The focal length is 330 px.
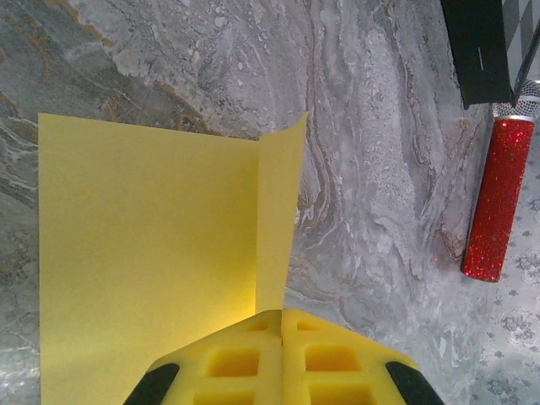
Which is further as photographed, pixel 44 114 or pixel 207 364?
pixel 44 114

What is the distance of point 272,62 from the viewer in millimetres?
153

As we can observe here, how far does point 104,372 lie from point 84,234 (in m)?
0.05

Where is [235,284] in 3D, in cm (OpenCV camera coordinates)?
(-1.8, 3.8, 15.2)

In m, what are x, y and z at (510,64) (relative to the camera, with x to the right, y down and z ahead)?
(0.202, -0.118, 0.279)

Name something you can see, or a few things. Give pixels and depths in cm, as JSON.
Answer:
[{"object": "red tube", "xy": [498, 197], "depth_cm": 37.2}, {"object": "table", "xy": [362, 152], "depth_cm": 21.5}]

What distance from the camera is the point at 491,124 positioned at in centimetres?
40.7

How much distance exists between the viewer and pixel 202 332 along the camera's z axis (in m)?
0.14

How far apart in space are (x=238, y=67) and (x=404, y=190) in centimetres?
18.0

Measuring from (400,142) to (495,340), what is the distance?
22.15 inches

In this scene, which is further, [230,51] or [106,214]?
[230,51]

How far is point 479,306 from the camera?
19.56 inches

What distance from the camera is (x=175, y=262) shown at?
0.431 ft

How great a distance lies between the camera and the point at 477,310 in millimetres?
492

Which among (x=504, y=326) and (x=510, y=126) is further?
(x=504, y=326)

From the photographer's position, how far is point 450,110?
308mm

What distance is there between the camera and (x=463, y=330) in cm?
45.7

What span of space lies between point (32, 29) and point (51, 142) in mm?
31
